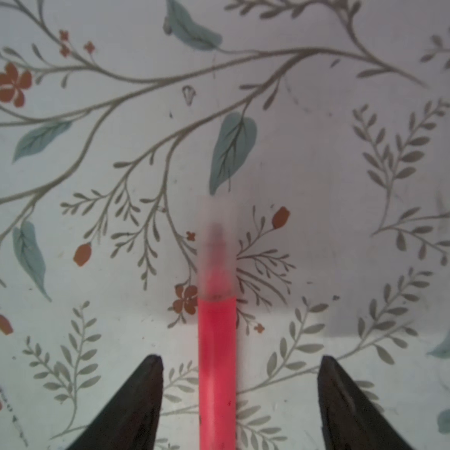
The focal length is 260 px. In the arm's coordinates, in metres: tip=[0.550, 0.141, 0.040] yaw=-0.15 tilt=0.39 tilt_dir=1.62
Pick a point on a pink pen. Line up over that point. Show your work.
Pink pen: pixel (216, 280)
Going straight down, the gripper lands at: (240, 351)
Offset right in the image ≈ -0.010 m
Offset up in the image ≈ 0.027 m
Image right, in the arm's axes = (cos(yaw), sin(yaw)) = (cos(-0.15), sin(-0.15)) = (0.989, -0.149)
Image up, in the arm's axes = (-sin(yaw), cos(yaw)) = (0.149, 0.989)
Move = offset right × image right + offset up × image up = -0.010 × (0.989, -0.149) + 0.027 × (0.149, 0.989) = (-0.006, 0.028) m
Target = tip + move = (0.550, 0.141) + (-0.006, 0.028) = (0.544, 0.169) m
Length of the move = √((-0.006)² + 0.028²) = 0.029 m
Lined up to begin with (within 0.02 m)? 0.029 ≥ 0.02, so no
